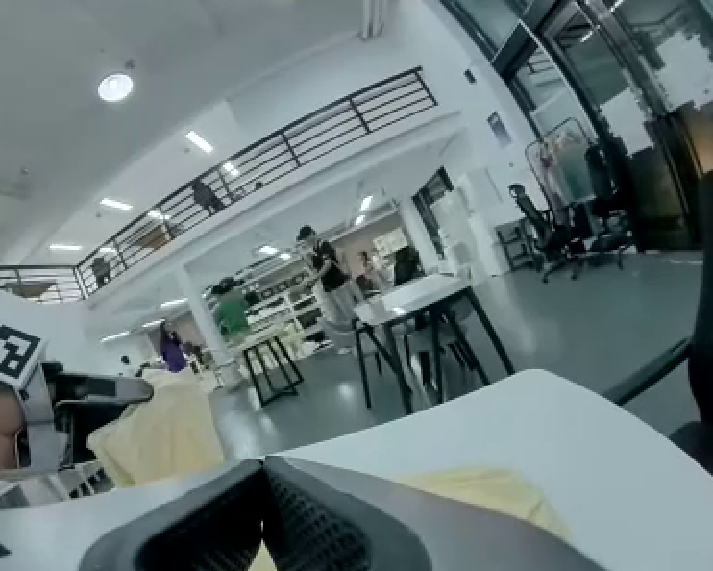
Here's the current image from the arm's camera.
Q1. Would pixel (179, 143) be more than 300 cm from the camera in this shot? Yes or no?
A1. Yes.

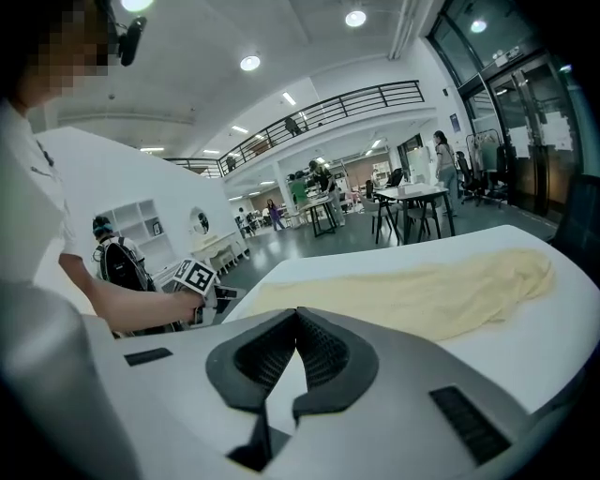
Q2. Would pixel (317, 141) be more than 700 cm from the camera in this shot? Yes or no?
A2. No.

